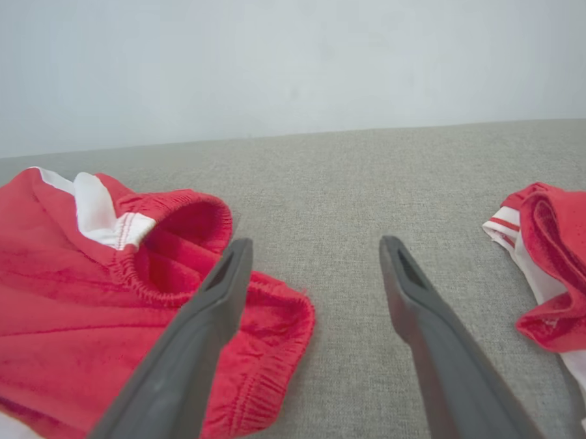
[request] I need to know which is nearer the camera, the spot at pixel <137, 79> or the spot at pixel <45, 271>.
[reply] the spot at pixel <45, 271>
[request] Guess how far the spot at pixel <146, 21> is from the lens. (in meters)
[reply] ~0.460 m
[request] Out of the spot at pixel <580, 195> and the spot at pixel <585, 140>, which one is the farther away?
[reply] the spot at pixel <585, 140>
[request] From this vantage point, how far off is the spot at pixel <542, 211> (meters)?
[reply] ~0.150 m
